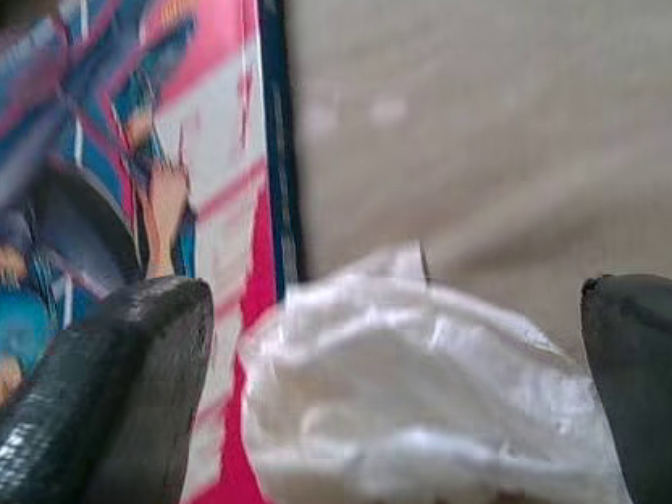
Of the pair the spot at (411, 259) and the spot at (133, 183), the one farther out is the spot at (133, 183).
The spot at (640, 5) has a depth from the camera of 155 mm.
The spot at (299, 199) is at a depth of 179 mm.
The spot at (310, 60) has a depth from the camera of 197 mm.
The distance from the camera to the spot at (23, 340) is 196 mm.
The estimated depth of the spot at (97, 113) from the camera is 219 mm.
